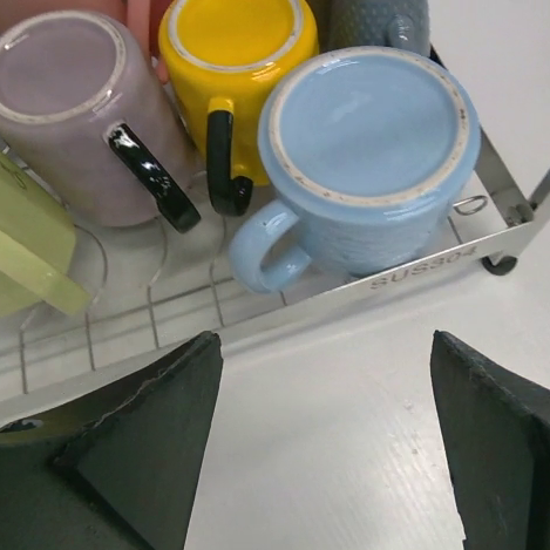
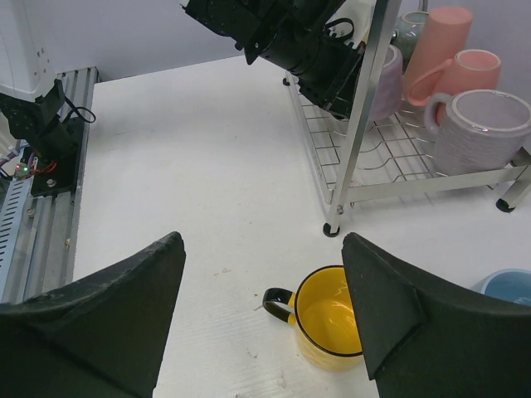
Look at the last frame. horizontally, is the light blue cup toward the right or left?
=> right
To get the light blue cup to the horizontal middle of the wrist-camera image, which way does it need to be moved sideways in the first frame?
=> left
